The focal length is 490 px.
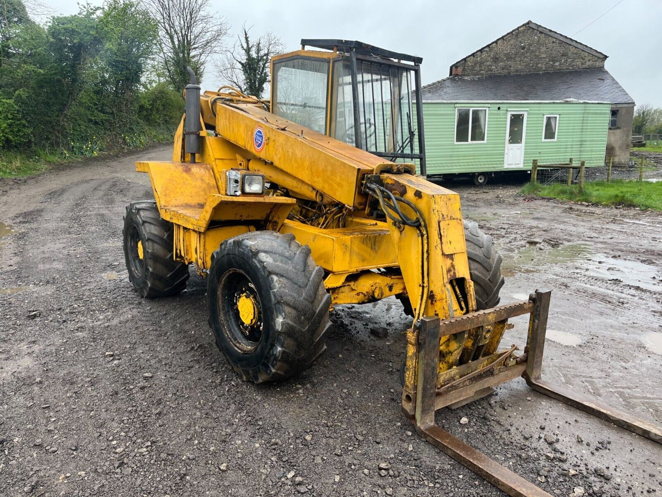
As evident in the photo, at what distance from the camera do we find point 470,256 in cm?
402

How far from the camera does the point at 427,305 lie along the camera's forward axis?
328 cm

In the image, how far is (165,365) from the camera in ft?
13.6

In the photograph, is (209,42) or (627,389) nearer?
(627,389)

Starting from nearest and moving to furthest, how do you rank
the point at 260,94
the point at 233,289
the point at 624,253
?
the point at 233,289
the point at 624,253
the point at 260,94

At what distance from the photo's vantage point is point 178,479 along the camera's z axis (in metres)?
2.75

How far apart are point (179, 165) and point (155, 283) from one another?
1.36 metres

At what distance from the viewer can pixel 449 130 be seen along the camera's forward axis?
1859 centimetres

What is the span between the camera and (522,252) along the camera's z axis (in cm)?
862

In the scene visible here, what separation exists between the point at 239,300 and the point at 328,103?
1780 millimetres

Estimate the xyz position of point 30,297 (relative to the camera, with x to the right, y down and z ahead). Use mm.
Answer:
(-3582, 586, 5898)

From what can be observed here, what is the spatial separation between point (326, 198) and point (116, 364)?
2.25m

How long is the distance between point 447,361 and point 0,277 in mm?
6394

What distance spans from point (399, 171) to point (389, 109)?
0.95 metres

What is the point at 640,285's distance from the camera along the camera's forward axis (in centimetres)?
661

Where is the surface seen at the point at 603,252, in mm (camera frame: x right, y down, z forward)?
(4696, 68, 8516)

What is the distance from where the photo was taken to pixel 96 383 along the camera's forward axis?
12.6 ft

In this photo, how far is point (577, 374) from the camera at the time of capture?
411 centimetres

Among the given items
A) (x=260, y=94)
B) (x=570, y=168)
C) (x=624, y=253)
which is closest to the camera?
(x=624, y=253)

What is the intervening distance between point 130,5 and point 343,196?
25.6m

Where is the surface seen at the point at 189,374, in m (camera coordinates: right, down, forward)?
(-1.14, 1.02, 4.00)

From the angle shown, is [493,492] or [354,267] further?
[354,267]

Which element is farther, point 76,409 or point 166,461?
point 76,409
